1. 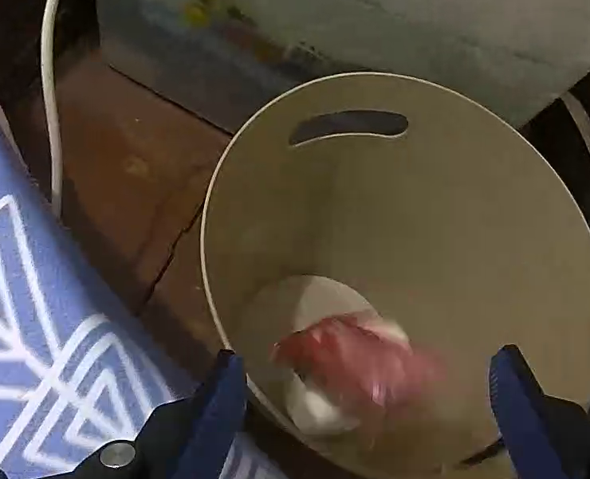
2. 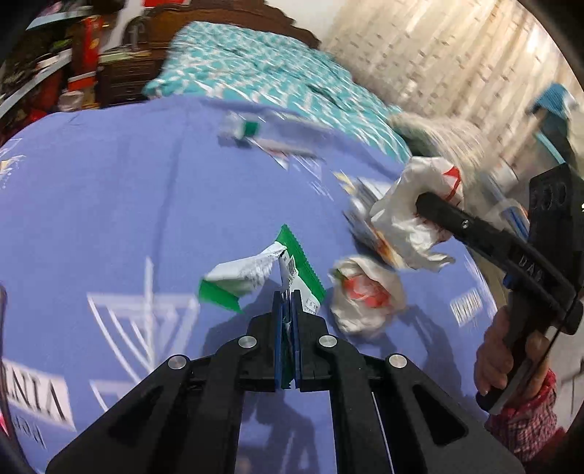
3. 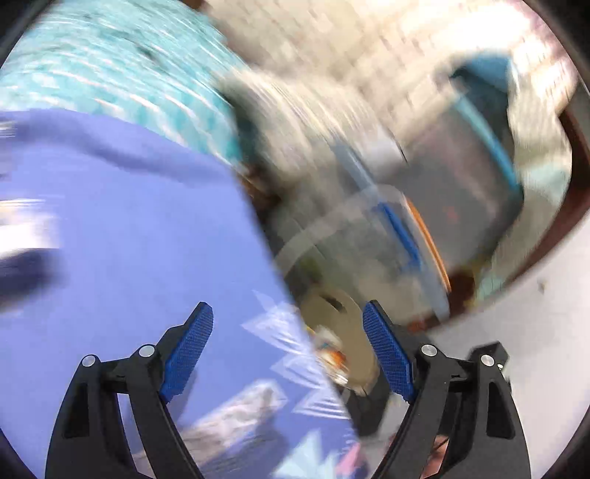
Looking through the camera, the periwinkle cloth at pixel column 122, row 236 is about 0.198 m away.
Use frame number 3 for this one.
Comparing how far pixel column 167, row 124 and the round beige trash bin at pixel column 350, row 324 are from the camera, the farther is the round beige trash bin at pixel column 350, row 324.
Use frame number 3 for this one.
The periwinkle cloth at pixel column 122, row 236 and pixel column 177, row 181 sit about 0.134 m from each other.
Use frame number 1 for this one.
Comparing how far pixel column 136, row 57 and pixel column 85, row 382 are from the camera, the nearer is pixel column 85, row 382.
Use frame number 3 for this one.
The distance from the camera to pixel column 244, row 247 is 0.329 m.
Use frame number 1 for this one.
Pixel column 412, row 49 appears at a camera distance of 0.273 m.
